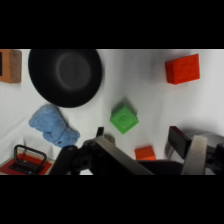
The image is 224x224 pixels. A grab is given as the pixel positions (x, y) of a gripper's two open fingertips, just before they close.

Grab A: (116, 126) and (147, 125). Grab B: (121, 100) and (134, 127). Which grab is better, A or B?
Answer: B

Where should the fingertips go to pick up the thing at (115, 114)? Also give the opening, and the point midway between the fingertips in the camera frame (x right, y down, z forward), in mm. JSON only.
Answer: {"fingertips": [[112, 126], [136, 108]], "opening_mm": 86, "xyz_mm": [33, 13, 343]}

